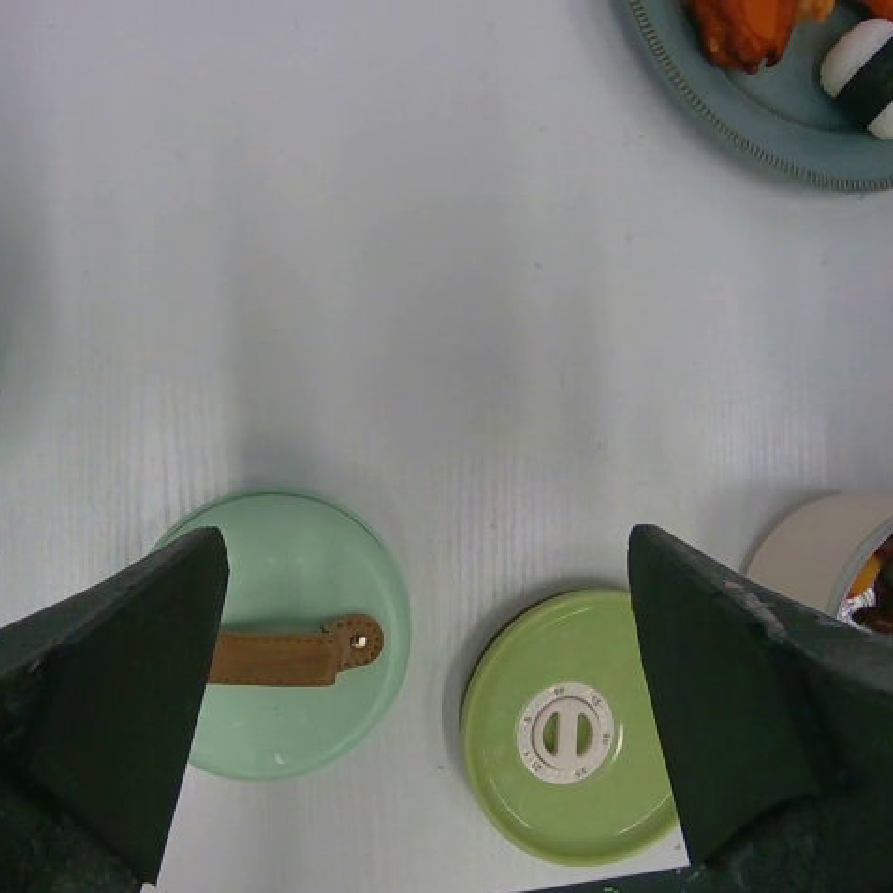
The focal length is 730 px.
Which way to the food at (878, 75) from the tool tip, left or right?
right
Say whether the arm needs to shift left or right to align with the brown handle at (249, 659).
left
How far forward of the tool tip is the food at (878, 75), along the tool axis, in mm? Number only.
225
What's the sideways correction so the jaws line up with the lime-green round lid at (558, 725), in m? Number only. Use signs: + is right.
0.054
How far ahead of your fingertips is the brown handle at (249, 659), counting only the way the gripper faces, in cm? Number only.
2.5
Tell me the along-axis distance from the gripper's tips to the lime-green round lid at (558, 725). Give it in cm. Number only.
2.3
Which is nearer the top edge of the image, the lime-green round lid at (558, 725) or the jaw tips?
the jaw tips
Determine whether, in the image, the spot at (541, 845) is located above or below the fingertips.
below
